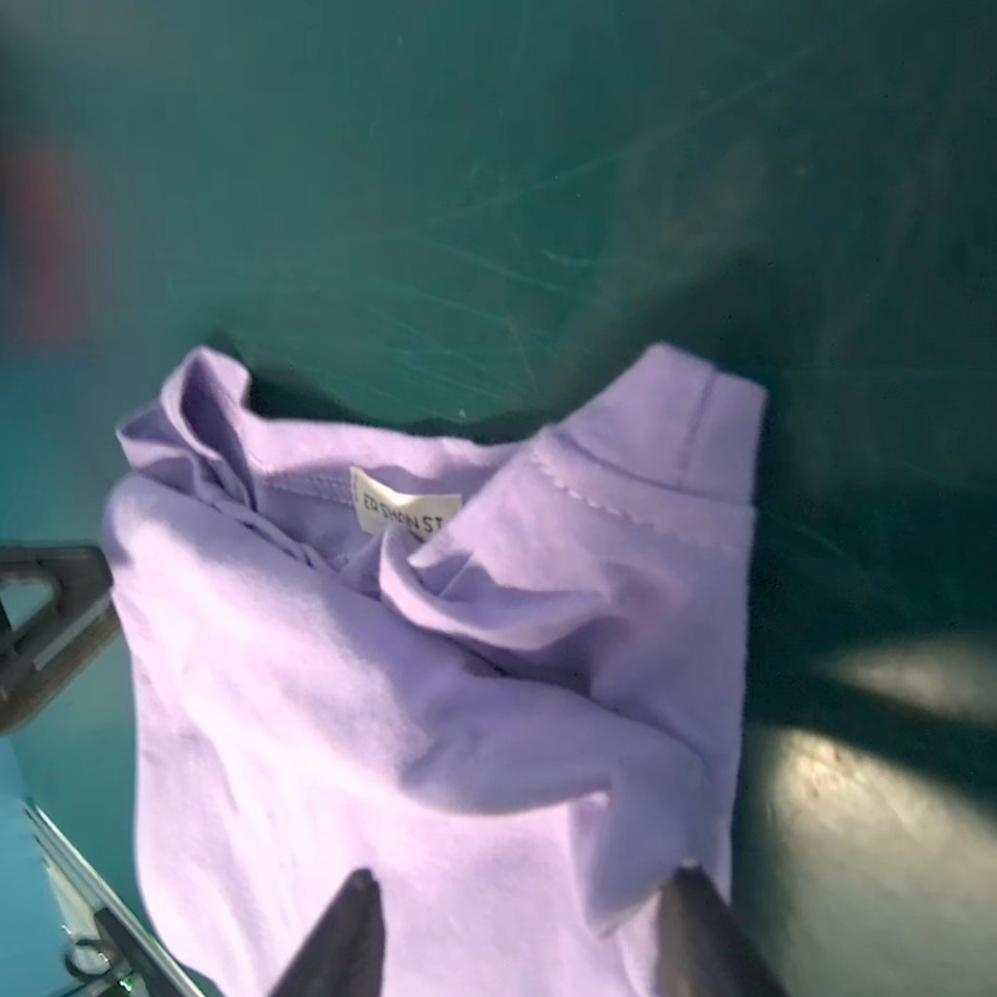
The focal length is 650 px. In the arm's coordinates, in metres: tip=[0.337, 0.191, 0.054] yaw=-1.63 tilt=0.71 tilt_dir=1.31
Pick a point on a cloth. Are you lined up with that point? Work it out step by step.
Cloth: at (456, 714)
Going straight down, the gripper lands at: (564, 834)
Gap right in the image ~ -0.025 m
Gap up in the image ~ 0.011 m
Image right, in the arm's axes = (cos(yaw), sin(yaw)) = (cos(-1.63), sin(-1.63)) = (-0.059, -0.998)
Image up, in the arm's axes = (-sin(yaw), cos(yaw)) = (0.998, -0.059)
Move = gap right * image right + gap up * image up = -0.025 * (-0.059, -0.998) + 0.011 * (0.998, -0.059) = (0.012, 0.024) m
Target = tip + move = (0.337, 0.191) + (0.012, 0.024) = (0.349, 0.215) m
Length of the move = sqrt(0.012**2 + 0.024**2) = 0.027 m
Lined up (within 0.02 m)? 0.027 >= 0.02, so no
